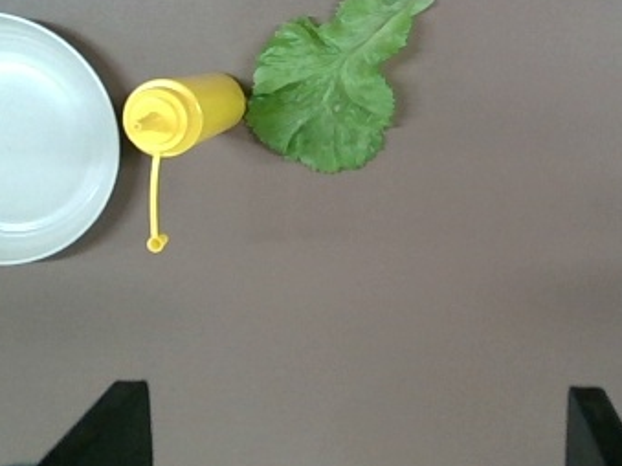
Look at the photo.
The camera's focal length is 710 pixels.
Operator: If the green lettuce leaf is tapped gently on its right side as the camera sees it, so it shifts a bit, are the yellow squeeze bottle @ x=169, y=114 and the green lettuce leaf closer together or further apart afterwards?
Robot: Closer together
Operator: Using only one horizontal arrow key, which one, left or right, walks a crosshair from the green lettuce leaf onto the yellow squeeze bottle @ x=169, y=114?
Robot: Left
